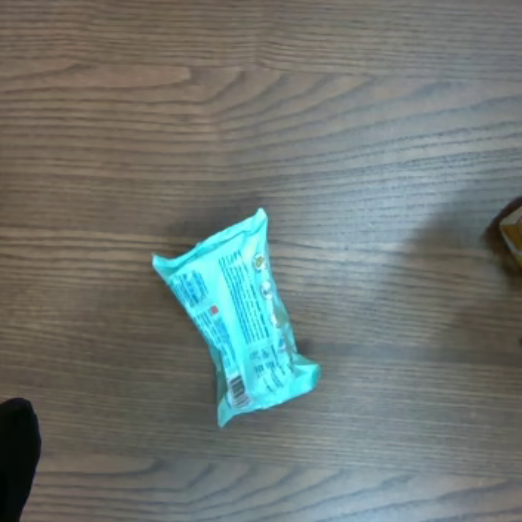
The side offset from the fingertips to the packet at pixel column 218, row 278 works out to 42 millimeters to the left.
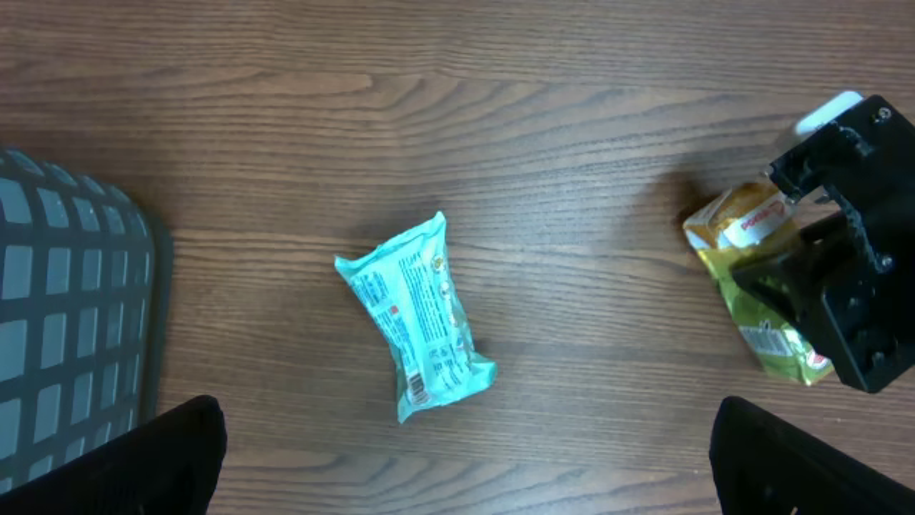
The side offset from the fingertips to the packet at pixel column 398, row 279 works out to 42 millimeters to the left.
